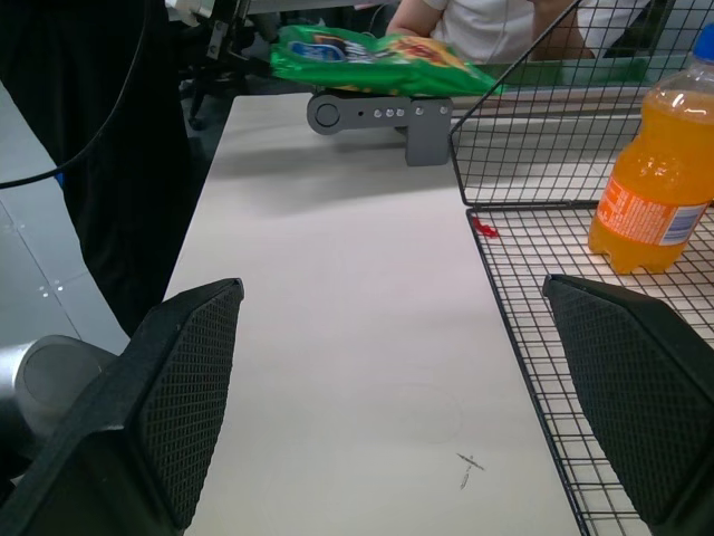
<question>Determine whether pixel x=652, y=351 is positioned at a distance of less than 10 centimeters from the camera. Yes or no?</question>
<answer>Yes</answer>
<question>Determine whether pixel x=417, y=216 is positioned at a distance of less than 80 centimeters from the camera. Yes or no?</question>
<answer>Yes</answer>
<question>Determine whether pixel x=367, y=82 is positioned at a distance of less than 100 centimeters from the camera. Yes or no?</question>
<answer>Yes</answer>
